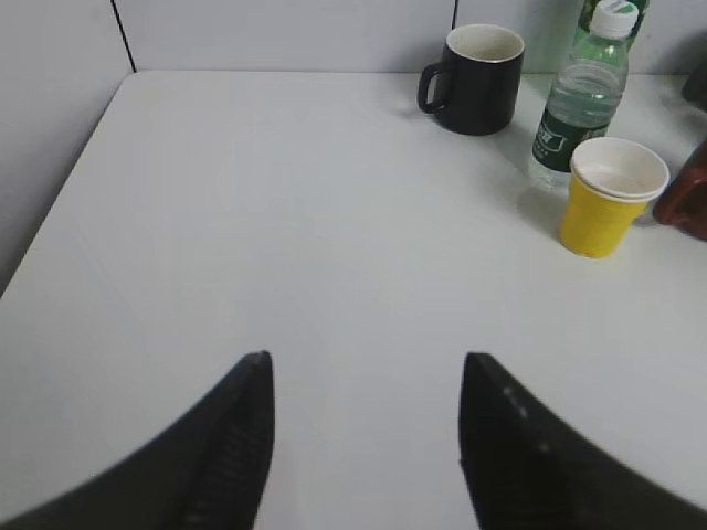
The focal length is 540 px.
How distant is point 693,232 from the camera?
1.603 ft

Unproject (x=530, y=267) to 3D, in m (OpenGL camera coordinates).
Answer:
(0.149, -0.018, -0.457)

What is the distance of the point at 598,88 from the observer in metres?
0.463

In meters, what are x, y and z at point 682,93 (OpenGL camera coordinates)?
(0.381, 0.178, -0.637)

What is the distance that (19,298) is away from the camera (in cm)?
42.6

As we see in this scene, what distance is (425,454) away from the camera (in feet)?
1.130

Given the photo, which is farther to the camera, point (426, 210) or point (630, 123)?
point (630, 123)

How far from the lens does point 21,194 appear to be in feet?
1.889

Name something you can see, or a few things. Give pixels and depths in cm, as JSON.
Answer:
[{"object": "cup", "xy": [610, 195], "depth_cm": 41.5}]

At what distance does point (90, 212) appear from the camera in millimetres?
496

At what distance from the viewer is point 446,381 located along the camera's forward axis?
38.0 cm

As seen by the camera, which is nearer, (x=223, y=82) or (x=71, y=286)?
(x=71, y=286)

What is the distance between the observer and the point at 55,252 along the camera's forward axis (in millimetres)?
461

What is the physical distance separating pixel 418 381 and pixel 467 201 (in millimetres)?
202

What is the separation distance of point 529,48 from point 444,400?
0.476 m

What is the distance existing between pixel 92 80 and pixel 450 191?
42.0 centimetres

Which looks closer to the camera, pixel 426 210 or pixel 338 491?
pixel 338 491

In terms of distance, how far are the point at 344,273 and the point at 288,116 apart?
0.789ft
